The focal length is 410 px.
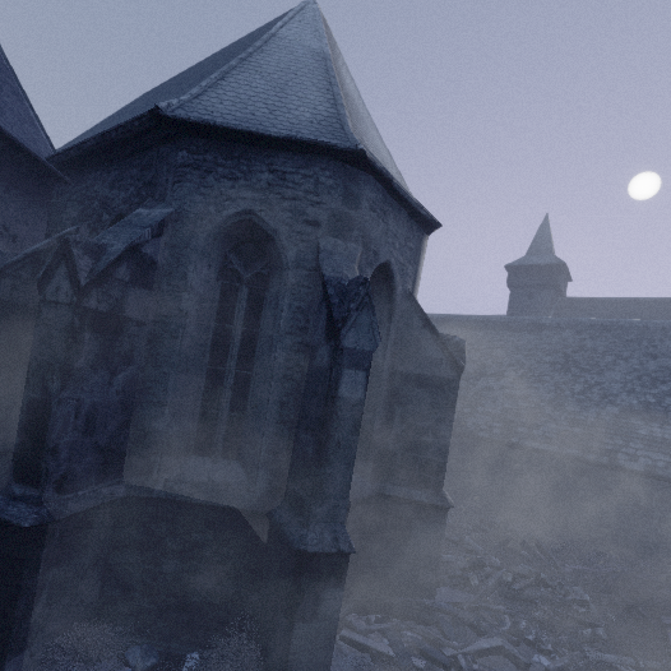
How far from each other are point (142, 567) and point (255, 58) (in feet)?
27.2

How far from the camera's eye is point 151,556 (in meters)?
5.18

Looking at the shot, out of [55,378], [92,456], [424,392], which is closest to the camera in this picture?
[55,378]

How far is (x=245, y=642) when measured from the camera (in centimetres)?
498

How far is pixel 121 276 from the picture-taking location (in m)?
5.01

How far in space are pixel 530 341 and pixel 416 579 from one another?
16289 mm

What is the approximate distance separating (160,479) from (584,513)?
47.3ft

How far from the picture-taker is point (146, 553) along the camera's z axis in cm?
518

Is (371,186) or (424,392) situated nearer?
(371,186)

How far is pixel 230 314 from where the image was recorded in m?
6.22

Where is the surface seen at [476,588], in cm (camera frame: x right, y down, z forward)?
(298, 538, 841)

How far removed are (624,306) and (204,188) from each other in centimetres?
3317

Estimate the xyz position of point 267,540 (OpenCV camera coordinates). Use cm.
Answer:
(-94, 281, 538)

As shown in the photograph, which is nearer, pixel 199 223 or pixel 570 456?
pixel 199 223

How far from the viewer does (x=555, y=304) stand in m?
33.0

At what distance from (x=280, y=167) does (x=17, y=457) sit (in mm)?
4917

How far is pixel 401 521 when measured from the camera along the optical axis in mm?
7446

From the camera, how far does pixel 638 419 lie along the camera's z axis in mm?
14840

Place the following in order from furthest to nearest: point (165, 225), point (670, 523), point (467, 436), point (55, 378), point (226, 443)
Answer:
point (467, 436)
point (670, 523)
point (226, 443)
point (165, 225)
point (55, 378)

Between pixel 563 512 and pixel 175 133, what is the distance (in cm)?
1606

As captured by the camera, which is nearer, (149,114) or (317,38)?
(149,114)

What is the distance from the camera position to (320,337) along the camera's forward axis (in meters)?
5.32

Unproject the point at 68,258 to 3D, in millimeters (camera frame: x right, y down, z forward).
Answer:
(-2953, -840, 4473)
